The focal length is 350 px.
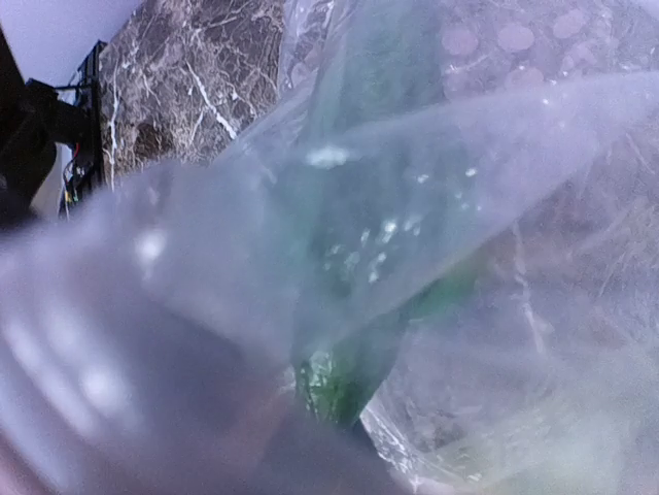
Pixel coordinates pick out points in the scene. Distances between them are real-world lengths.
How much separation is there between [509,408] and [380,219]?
0.144m

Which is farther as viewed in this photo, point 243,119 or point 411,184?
point 243,119

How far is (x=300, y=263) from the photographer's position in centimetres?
23.5

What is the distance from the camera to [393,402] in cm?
20.9

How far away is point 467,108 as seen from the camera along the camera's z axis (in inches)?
8.03

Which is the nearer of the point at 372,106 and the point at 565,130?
the point at 565,130

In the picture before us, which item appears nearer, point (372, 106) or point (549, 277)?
point (549, 277)

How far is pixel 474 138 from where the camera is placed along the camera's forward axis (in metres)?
0.202

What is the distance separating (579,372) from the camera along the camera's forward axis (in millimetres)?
157

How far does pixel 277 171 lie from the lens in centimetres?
26.1

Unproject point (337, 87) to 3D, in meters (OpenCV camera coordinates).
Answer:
(0.013, -0.121, 0.246)

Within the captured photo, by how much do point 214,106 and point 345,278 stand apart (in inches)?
8.28

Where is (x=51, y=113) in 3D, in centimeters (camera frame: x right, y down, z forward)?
(-37.9, -18.9, 37.4)

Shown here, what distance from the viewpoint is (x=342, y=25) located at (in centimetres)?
24.9

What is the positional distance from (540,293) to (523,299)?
0.011 m

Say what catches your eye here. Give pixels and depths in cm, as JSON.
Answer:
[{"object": "long green vegetable", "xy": [350, 258], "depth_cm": 22.8}]

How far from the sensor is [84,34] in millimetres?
471

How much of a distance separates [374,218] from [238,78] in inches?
7.59
